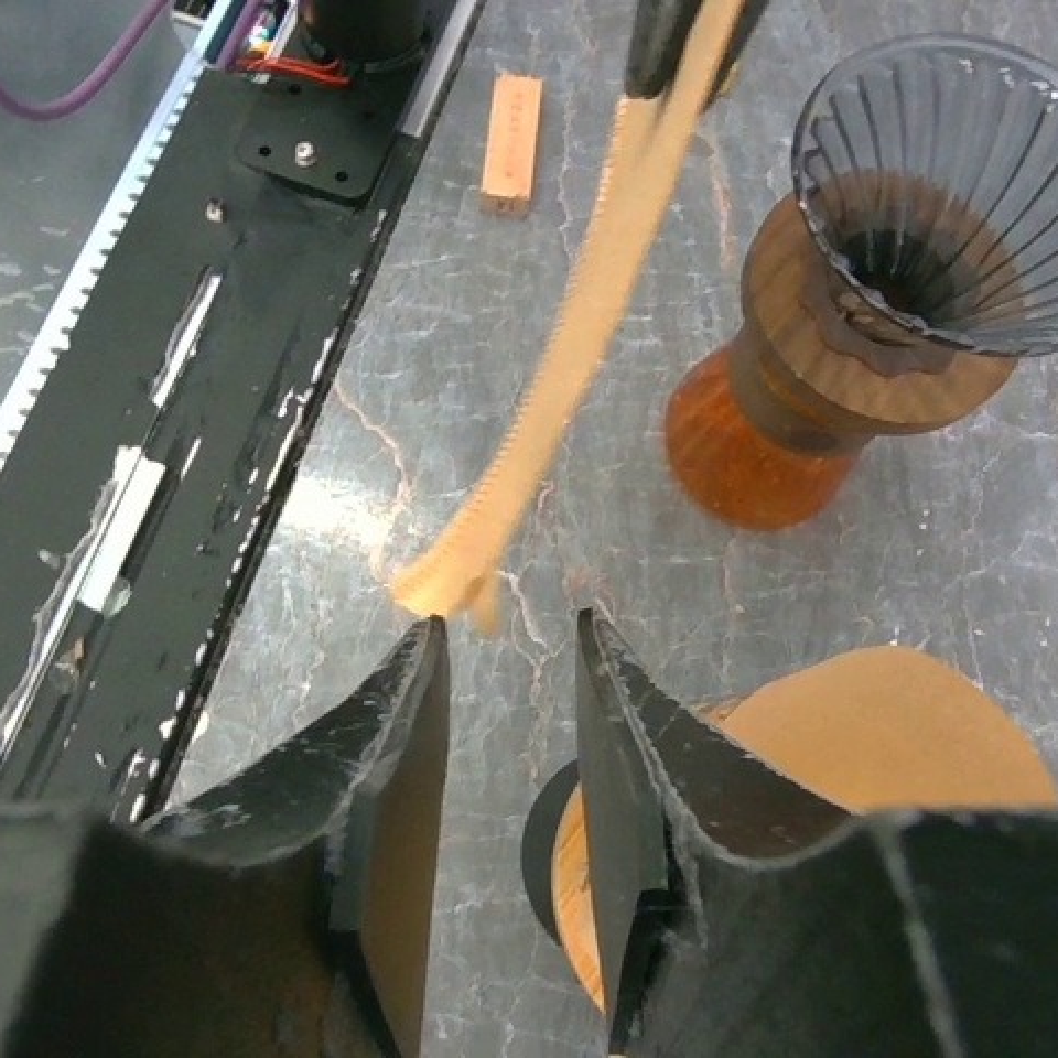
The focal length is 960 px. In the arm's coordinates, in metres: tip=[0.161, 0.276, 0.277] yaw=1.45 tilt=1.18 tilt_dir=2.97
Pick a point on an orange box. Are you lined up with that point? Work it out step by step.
Orange box: pixel (516, 89)
Where the gripper would land if lowered straight down: (442, 754)
Offset right in the picture ~ 0.029 m
Offset up in the picture ~ 0.333 m
Picture right, in the arm's axes = (cos(yaw), sin(yaw)) = (cos(1.45), sin(1.45)) = (0.121, 0.993)
Picture up, in the arm's axes = (-sin(yaw), cos(yaw)) = (-0.993, 0.121)
Move = offset right * picture right + offset up * picture up = 0.029 * (0.121, 0.993) + 0.333 * (-0.993, 0.121) = (-0.327, 0.069) m
New position = tip + move = (0.161, 0.276) + (-0.327, 0.069) = (-0.166, 0.345) m
Length of the move = sqrt((-0.327)**2 + 0.069**2) = 0.334 m
Lined up (within 0.02 m)? 0.334 >= 0.02, so no
